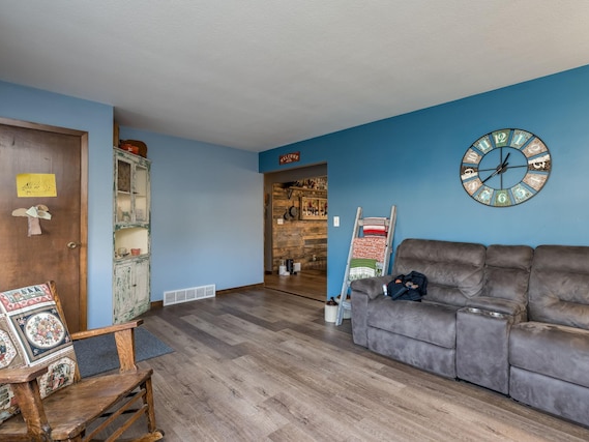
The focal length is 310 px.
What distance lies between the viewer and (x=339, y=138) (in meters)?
4.56

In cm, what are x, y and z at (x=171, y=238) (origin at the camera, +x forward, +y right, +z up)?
(482, -192, -28)

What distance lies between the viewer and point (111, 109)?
3527mm

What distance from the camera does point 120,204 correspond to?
399 cm

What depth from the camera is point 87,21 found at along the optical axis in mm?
2018

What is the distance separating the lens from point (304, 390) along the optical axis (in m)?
2.33

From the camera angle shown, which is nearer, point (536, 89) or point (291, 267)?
point (536, 89)

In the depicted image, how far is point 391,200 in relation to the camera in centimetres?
396

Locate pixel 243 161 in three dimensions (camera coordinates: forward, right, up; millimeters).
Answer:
(5739, -942, 1100)

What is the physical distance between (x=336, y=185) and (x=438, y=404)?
3074mm

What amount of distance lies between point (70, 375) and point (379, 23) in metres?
2.89

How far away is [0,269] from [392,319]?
3.70 meters

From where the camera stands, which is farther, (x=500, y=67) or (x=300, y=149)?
(x=300, y=149)

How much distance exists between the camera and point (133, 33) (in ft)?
7.06

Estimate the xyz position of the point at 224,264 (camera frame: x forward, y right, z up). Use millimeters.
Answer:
(5445, -1242, -770)

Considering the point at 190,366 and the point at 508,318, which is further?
the point at 190,366

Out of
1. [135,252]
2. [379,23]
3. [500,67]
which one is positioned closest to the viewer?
[379,23]

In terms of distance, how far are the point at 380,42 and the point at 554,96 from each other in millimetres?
1800

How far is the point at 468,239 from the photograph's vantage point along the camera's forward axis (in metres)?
3.30

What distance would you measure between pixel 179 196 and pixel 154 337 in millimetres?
2272

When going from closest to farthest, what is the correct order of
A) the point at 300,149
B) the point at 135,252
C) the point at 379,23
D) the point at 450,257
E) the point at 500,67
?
the point at 379,23 → the point at 500,67 → the point at 450,257 → the point at 135,252 → the point at 300,149

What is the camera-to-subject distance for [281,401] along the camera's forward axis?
2.20 m

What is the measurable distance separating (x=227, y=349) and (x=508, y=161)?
132 inches
